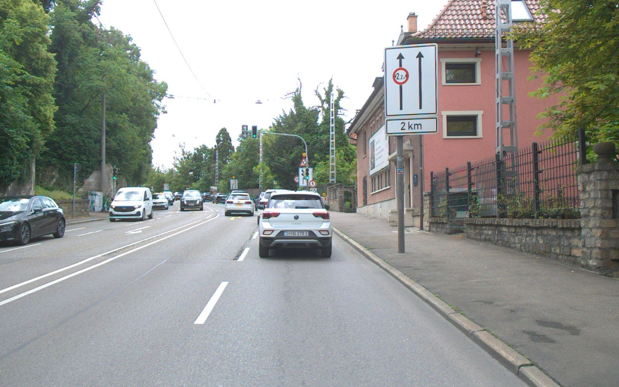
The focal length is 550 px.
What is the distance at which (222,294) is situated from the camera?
8337 millimetres

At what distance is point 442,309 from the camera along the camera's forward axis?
23.5 ft

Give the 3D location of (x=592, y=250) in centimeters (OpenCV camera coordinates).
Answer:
(482, 93, 939)

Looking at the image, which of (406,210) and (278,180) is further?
(278,180)

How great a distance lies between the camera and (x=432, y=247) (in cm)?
1378

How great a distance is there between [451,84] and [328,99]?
35974mm

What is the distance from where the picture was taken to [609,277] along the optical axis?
8.52 meters

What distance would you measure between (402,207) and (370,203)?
25.9 ft

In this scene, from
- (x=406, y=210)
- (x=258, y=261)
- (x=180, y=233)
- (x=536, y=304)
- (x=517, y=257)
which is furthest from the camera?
(x=406, y=210)

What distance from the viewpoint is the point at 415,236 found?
17.2 meters

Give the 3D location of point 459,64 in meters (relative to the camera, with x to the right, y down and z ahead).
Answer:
(5.58, -4.58, 20.63)

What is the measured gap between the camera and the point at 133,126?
163ft

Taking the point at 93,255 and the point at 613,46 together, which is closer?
the point at 613,46

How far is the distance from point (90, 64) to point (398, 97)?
112 ft

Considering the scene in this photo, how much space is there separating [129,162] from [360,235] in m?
33.2

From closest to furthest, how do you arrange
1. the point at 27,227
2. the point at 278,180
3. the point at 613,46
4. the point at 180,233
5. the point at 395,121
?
the point at 613,46
the point at 395,121
the point at 27,227
the point at 180,233
the point at 278,180

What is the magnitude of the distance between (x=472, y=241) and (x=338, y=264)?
4.73 m

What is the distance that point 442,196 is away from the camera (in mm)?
18951

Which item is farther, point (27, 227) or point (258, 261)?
point (27, 227)

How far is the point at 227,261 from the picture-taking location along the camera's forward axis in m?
12.3

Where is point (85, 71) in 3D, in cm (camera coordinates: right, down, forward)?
(-1671, -867, 4143)

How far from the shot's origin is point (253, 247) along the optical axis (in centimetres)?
1556

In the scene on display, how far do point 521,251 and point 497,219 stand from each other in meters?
1.54
